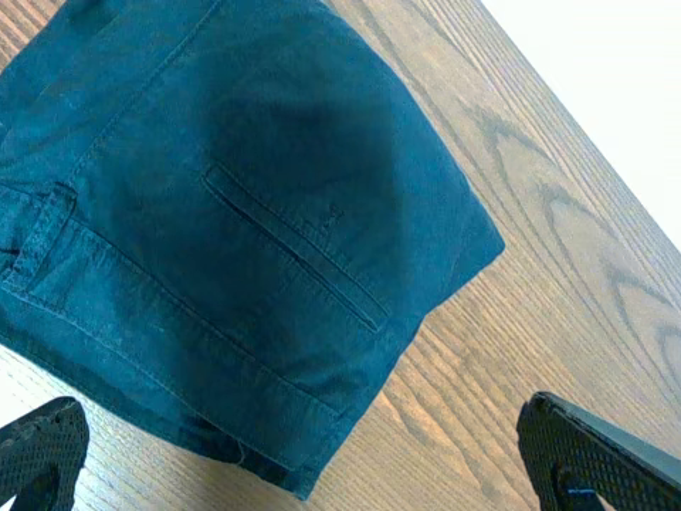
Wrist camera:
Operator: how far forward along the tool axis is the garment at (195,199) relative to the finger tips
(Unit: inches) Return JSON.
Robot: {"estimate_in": 5.9}
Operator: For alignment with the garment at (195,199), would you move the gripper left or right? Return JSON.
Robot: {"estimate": "left"}
